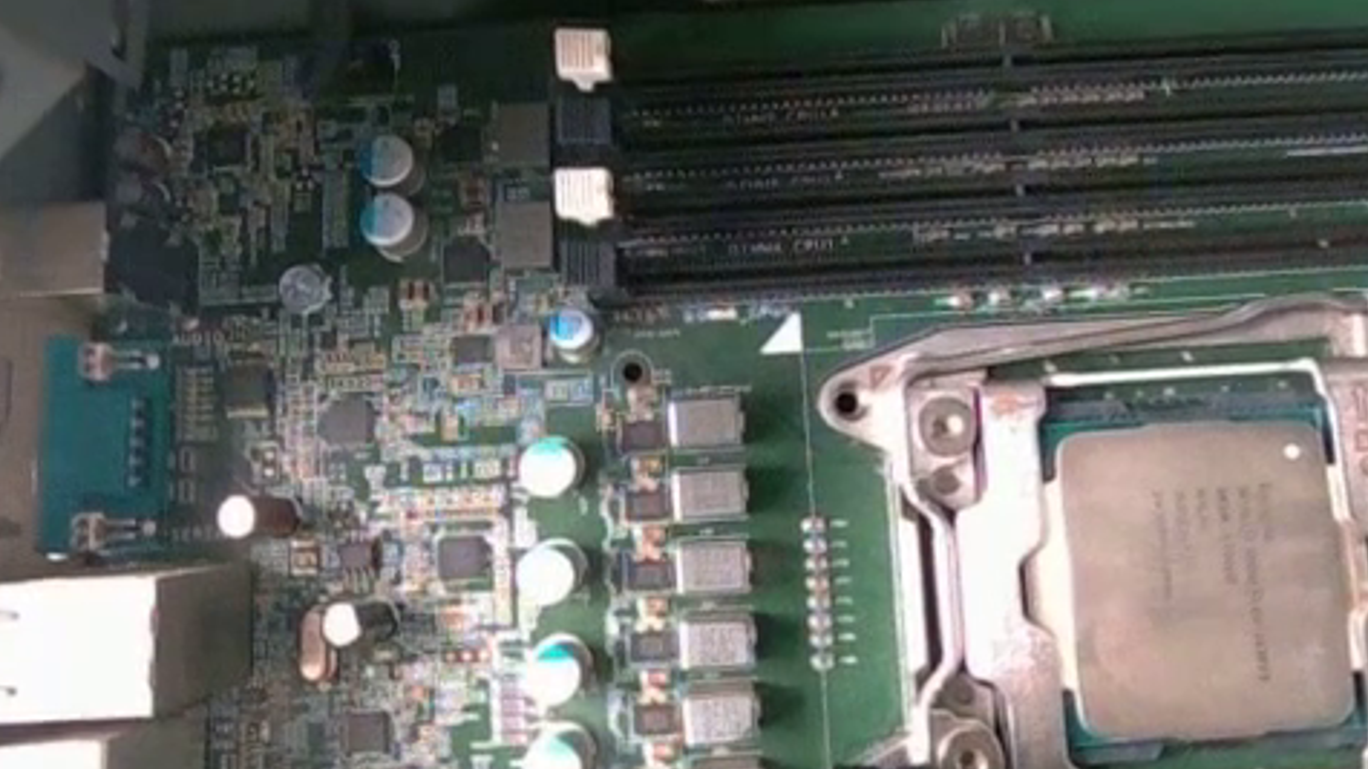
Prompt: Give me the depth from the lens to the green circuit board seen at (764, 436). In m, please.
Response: 0.170

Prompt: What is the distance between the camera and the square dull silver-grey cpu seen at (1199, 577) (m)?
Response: 0.158

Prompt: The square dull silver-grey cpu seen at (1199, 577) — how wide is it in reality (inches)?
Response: 1.5

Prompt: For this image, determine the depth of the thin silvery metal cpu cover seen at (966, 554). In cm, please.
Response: 16.1

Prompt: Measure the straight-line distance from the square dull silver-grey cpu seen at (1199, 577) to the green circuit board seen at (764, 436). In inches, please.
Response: 2.5

